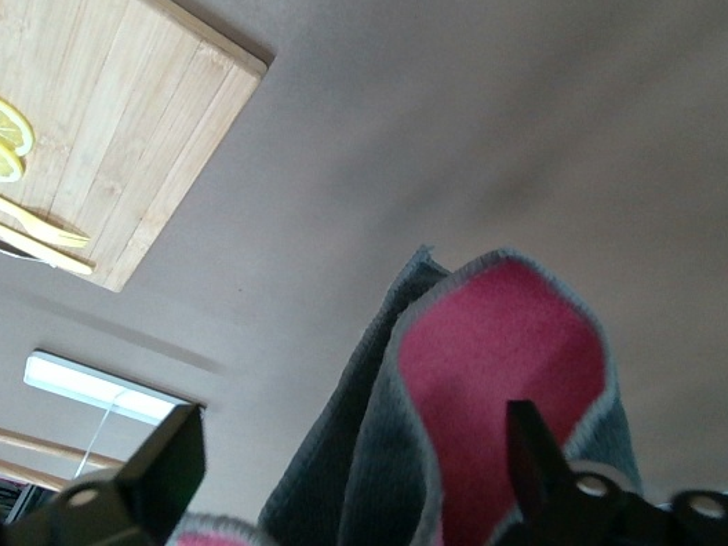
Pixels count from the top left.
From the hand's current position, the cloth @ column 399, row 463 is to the right.
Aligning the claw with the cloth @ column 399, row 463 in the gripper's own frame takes 1.3 cm to the right and 2.7 cm down.
